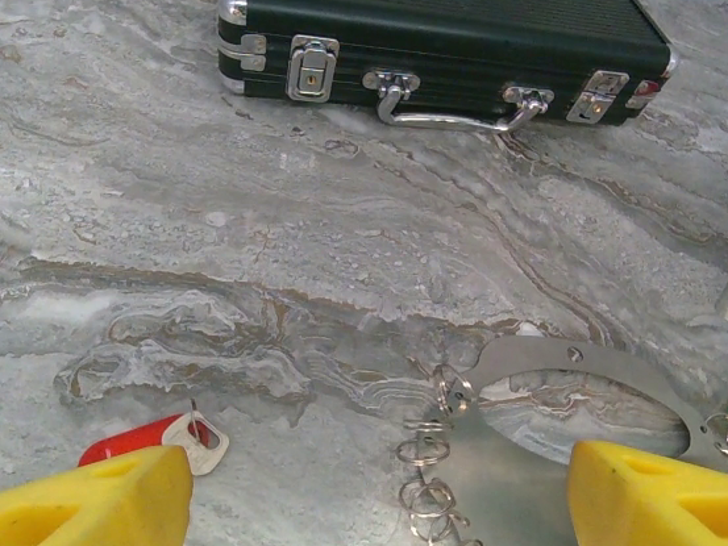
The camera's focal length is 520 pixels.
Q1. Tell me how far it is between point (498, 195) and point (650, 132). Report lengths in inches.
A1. Straight line: 6.9 in.

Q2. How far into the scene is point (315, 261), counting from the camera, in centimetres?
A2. I'd estimate 27.3 cm.

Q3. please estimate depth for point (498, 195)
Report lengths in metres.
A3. Maybe 0.329 m.

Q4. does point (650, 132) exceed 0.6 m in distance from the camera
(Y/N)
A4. N

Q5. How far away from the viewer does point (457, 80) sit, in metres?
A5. I'd say 0.324 m.

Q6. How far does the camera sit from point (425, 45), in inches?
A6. That's 11.9 in.

